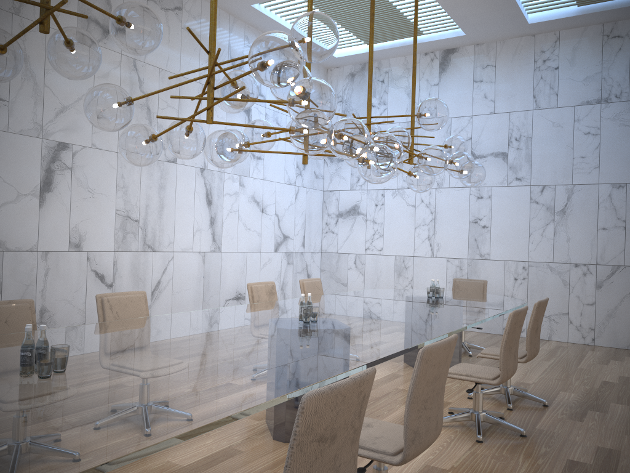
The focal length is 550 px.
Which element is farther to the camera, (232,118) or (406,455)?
(232,118)

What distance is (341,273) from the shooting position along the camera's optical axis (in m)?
10.8

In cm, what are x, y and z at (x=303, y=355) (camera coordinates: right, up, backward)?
(-7, -65, -297)

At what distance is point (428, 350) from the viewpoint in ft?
8.27

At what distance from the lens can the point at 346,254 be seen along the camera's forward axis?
10796mm

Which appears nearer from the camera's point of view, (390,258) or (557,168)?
(557,168)

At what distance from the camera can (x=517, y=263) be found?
9075 mm

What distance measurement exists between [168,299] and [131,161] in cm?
443

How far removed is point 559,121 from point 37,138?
7.56 m

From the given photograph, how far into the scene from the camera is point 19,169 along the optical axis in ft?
19.1

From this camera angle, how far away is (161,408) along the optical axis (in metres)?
1.98

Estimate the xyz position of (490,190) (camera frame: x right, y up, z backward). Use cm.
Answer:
(300, 78, -933)

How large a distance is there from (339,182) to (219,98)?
772 cm

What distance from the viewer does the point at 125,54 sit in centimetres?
695

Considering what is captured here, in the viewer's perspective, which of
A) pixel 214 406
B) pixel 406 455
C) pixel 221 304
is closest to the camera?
pixel 214 406

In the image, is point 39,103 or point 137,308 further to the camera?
point 39,103

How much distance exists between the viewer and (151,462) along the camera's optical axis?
3.53 meters

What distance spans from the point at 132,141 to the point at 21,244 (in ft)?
10.5

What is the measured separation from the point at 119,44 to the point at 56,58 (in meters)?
0.33

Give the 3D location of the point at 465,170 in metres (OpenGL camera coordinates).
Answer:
(1.49, 0.65, -5.40)

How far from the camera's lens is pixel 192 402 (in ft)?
6.76

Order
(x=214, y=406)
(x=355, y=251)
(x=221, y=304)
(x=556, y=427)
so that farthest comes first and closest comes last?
(x=355, y=251), (x=221, y=304), (x=556, y=427), (x=214, y=406)

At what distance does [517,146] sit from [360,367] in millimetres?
7437
